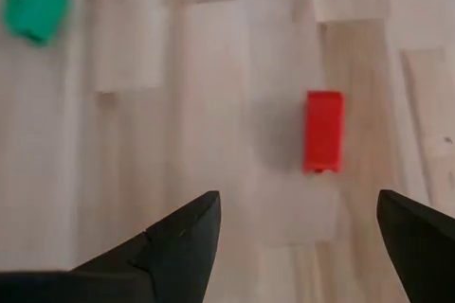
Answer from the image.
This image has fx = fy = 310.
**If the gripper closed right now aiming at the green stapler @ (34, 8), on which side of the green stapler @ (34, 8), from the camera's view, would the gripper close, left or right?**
right

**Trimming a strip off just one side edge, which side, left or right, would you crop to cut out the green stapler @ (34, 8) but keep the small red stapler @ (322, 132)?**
left

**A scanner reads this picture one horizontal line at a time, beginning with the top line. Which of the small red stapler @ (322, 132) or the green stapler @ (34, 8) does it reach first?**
the green stapler

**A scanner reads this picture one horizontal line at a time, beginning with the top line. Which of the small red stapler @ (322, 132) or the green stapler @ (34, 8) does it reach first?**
the green stapler

